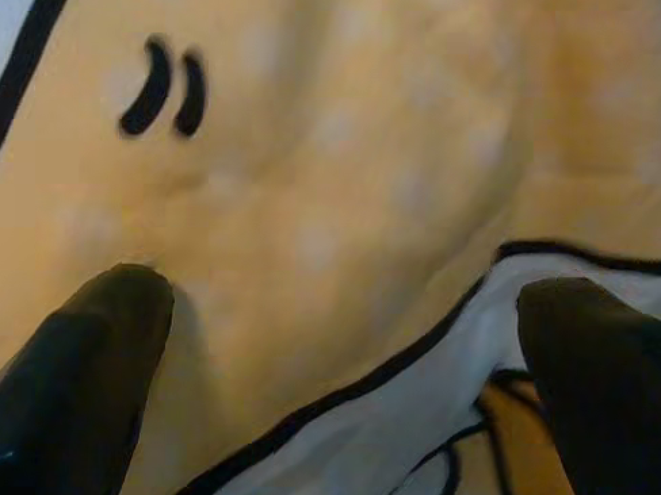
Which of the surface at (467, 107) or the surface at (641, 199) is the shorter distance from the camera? Closer: the surface at (467, 107)
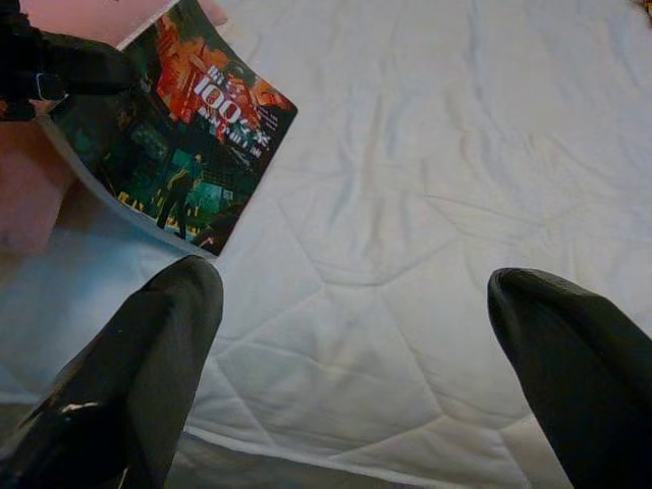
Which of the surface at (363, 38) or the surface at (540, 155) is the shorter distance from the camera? Closer: the surface at (540, 155)
